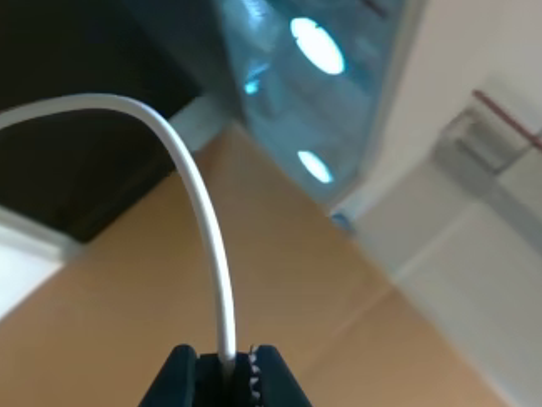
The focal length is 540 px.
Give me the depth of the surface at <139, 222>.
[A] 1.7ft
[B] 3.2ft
B
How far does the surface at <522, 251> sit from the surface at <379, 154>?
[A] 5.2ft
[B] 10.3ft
A
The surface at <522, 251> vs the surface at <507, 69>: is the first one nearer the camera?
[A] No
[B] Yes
A
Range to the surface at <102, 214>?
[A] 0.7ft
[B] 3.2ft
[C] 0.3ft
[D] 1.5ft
B
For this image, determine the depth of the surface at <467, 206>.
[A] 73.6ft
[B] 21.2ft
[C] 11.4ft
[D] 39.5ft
C
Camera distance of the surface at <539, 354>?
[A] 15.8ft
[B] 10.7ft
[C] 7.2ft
B
